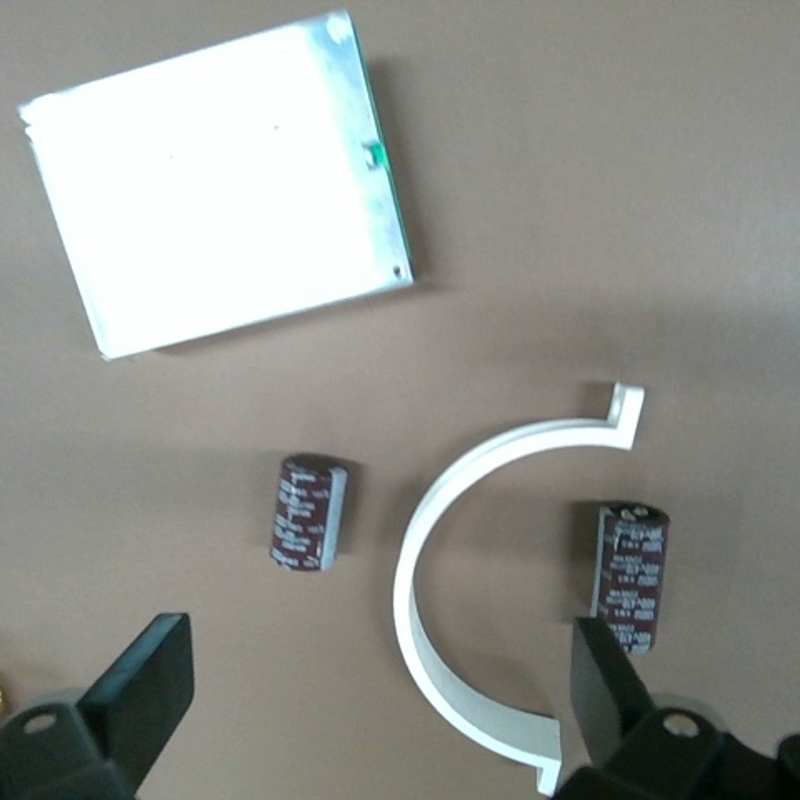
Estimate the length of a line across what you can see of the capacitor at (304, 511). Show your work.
Real size ≈ 2.7 cm
Edge pixels: (278, 508), (340, 517)
Size in the image = √((340 − 278)² + (517 − 508)²) = 63 px
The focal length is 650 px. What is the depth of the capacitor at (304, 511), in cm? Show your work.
Depth = focal length × real size ÷ size in the image = 650 × 2.7 ÷ 63 = 27.9 cm
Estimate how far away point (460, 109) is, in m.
0.269
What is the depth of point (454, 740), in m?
0.330
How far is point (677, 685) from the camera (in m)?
0.317
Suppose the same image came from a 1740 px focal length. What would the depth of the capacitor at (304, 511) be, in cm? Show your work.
Depth = focal length × real size ÷ size in the image = 1740 × 2.7 ÷ 63 = 74.6 cm
